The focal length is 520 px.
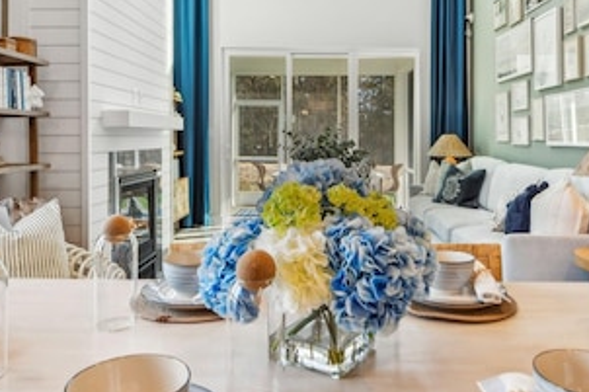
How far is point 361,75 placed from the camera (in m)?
6.11

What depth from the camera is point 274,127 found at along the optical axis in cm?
630

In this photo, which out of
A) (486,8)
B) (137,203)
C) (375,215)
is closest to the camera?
(375,215)

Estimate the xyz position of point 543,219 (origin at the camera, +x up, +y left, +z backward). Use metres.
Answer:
(-0.12, -1.39, -2.85)

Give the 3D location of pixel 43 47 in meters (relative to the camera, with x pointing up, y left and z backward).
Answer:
(0.95, 1.58, -3.30)

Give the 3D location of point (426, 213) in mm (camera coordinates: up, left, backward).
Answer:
(-149, -1240, -4832)

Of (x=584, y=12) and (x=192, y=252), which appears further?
(x=584, y=12)

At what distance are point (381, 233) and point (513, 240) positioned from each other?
1963mm

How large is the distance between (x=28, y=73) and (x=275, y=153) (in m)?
3.39

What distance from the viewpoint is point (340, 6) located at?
235 inches

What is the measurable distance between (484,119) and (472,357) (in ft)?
16.3

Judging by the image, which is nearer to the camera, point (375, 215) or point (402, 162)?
point (375, 215)

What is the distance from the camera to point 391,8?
5.95m

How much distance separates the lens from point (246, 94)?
20.4 feet

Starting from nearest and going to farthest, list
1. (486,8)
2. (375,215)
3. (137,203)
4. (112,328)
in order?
(375,215)
(112,328)
(137,203)
(486,8)

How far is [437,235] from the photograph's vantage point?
4243 mm

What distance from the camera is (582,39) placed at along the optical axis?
10.8 feet

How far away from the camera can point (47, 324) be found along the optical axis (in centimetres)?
117

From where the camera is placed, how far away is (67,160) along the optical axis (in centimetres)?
336

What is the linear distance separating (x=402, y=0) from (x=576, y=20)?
2.88 meters

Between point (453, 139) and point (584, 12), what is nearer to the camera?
point (584, 12)

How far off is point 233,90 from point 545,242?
174 inches

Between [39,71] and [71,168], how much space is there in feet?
2.10
